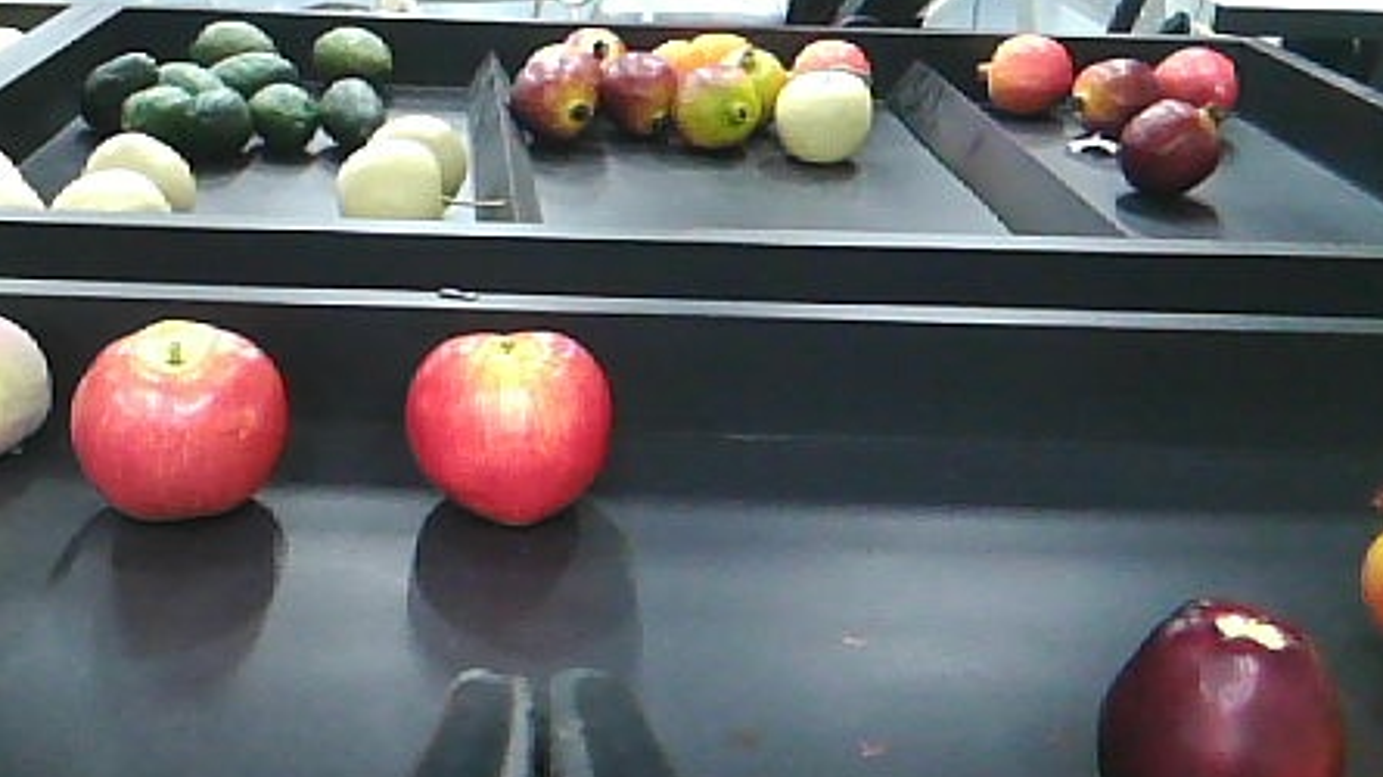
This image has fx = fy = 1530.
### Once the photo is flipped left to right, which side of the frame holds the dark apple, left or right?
right

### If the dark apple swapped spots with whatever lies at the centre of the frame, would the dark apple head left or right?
right

